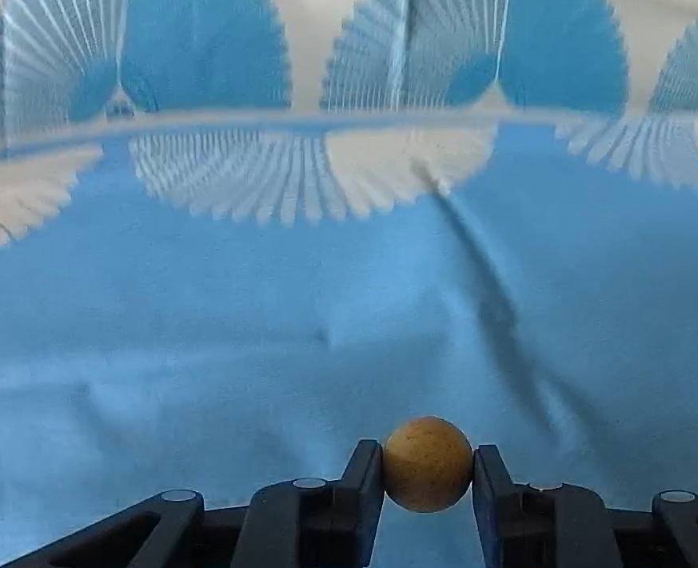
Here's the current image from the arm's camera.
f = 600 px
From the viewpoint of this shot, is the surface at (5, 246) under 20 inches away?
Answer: yes
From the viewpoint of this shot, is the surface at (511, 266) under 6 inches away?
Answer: no
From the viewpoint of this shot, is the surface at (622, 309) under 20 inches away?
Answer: yes
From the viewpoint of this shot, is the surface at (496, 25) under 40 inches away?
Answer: yes
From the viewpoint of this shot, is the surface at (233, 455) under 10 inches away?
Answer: yes
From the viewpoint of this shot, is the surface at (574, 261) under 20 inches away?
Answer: yes
